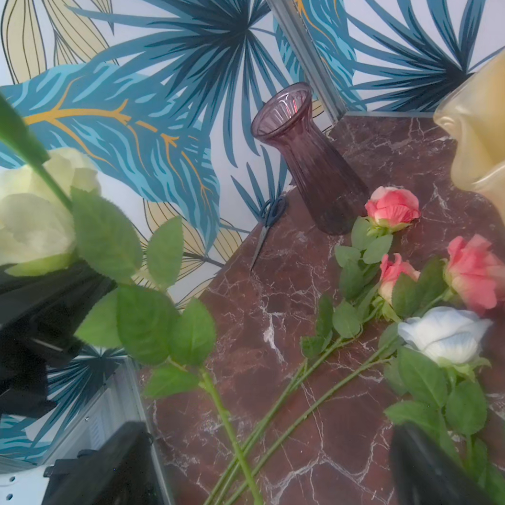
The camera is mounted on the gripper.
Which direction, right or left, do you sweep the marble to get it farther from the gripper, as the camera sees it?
right
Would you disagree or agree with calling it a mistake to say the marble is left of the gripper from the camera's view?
agree
